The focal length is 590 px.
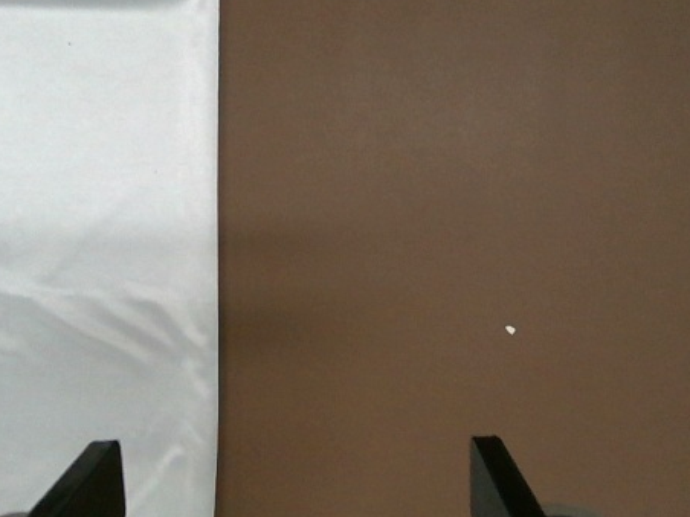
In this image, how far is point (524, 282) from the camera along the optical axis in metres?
0.603

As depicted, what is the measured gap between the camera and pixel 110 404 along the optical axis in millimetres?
624

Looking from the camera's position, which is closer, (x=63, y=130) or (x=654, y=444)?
(x=63, y=130)

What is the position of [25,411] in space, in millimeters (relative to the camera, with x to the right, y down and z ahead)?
(-339, 161, 625)

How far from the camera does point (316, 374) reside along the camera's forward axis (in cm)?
61.9

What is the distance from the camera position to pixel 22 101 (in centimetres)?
57.4

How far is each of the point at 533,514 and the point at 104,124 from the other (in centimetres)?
56.7

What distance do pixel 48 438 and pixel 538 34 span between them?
0.653 metres

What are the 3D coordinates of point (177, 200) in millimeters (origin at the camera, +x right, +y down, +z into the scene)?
(-168, -59, 590)

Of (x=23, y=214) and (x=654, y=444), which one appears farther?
(x=654, y=444)

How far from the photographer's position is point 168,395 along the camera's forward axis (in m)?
0.622

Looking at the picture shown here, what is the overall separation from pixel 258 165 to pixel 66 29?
0.230 metres

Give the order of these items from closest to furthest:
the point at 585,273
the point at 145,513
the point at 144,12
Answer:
the point at 144,12 < the point at 585,273 < the point at 145,513

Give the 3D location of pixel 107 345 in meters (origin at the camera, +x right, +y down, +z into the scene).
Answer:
(-0.247, 0.090, 0.614)

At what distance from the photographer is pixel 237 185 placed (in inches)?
23.15

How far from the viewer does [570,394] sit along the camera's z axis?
0.622 metres

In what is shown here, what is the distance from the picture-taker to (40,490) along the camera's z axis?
25.17 inches

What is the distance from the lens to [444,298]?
0.606 m

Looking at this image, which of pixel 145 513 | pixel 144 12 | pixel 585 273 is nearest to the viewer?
pixel 144 12

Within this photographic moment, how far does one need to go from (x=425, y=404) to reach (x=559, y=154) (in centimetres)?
28.9

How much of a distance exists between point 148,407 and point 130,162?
257 mm

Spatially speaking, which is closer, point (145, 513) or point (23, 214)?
point (23, 214)

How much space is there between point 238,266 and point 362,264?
125 millimetres
